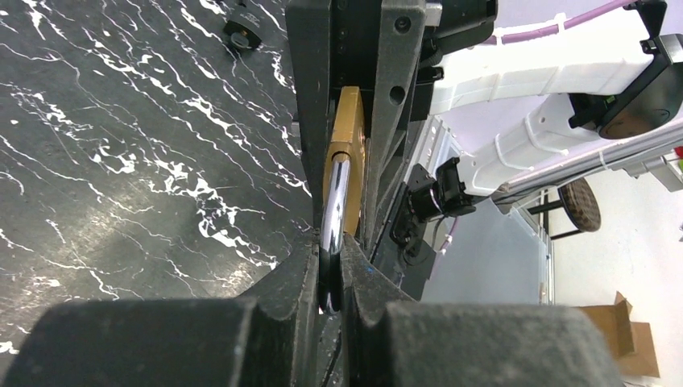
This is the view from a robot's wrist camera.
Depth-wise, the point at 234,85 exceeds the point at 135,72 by 3.4 inches.
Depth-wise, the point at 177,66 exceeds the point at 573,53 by 6.6 inches.
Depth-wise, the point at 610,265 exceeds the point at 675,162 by 54.9 inches.
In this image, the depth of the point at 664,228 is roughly 81.8 inches.
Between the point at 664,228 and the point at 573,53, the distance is 100.1 inches.
